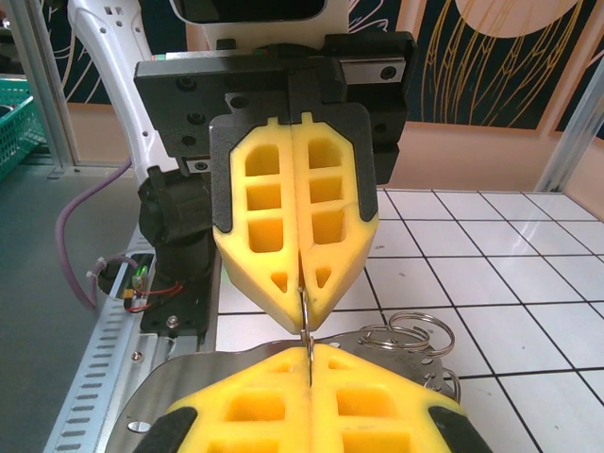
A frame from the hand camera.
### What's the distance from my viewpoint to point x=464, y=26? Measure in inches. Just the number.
25.3

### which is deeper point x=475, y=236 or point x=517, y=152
point x=517, y=152

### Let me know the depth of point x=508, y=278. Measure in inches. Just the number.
21.1

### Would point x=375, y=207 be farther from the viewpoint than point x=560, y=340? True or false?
False.

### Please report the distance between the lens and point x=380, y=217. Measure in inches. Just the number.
25.1

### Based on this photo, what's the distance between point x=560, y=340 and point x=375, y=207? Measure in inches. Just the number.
18.2

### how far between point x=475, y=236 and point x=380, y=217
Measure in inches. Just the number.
6.2

